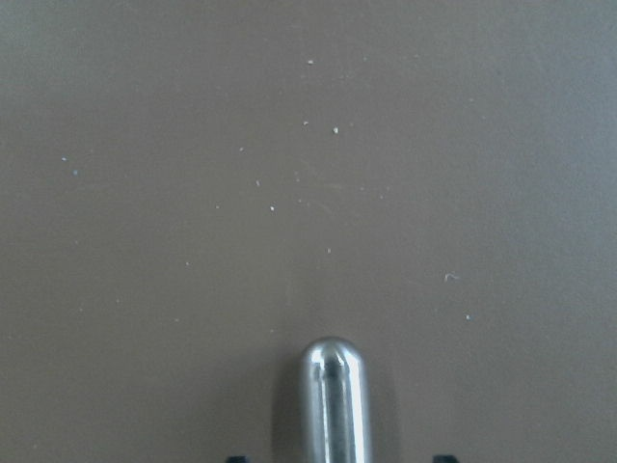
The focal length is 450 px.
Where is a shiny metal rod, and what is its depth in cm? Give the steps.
Pixel: (333, 376)
Opposite edges: (302, 402), (367, 399)
Span in pixels = √((367 - 302)² + (402 - 399)²) = 65 px
True span ≈ 2.4 cm
Distance from the camera = focal length · true span / span in pixels = 450 · 2.4 / 65 = 16.6 cm
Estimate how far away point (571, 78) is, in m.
0.20
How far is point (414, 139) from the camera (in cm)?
18.6
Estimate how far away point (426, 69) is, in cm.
19.1
